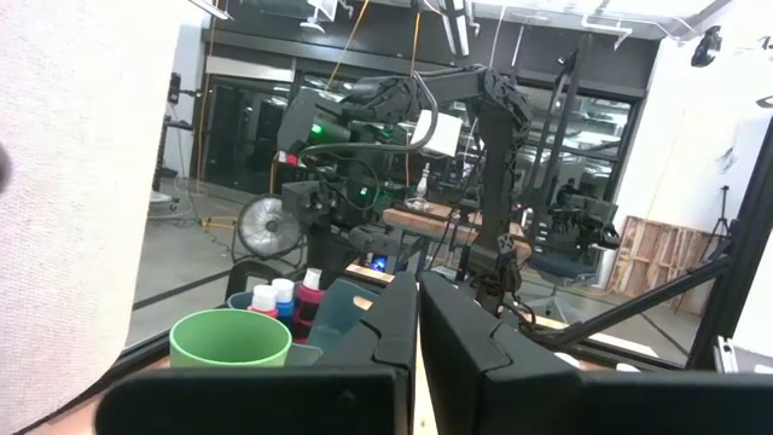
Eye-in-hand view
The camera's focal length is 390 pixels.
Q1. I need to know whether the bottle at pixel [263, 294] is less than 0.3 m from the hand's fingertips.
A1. Nope

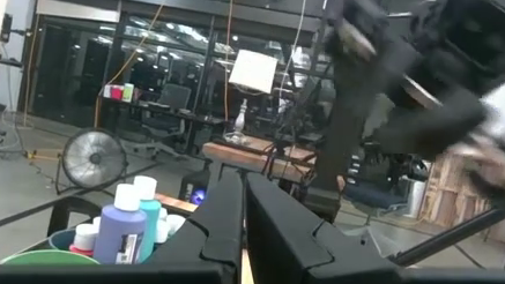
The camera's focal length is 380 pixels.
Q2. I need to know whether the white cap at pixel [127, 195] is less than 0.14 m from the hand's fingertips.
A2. Nope

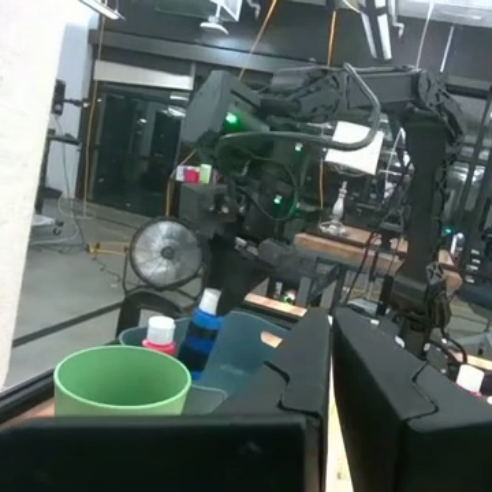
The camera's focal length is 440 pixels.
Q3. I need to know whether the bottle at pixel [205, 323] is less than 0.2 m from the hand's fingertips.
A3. Nope

